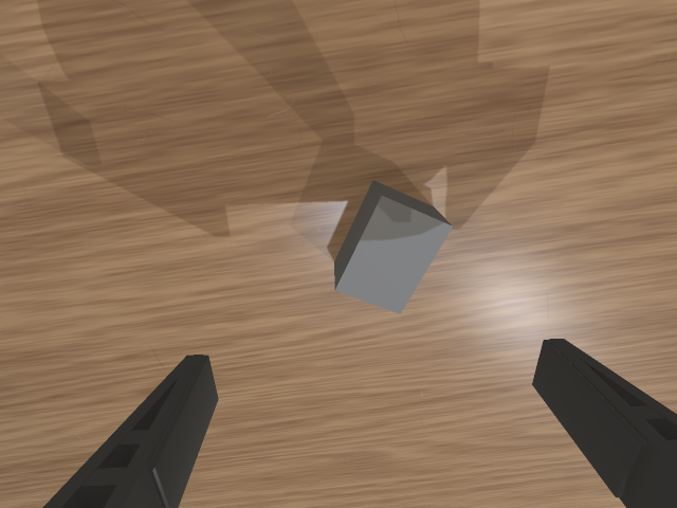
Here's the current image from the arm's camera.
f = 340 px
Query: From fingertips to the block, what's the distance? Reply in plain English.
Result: Something like 0.046 meters.
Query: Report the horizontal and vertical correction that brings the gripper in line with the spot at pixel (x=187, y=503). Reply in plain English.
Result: I'd say 0.103 meters left and 0.167 meters down.
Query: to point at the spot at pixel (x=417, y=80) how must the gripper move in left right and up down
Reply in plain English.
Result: Needs 0.020 meters right and 0.070 meters up to point at the spot at pixel (x=417, y=80).
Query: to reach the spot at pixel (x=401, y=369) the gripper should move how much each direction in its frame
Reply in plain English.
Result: Approximately 0.025 meters right, 0.062 meters down and 0.068 meters forward.
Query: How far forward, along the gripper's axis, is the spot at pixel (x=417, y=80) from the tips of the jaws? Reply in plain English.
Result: 0.066 meters ahead.
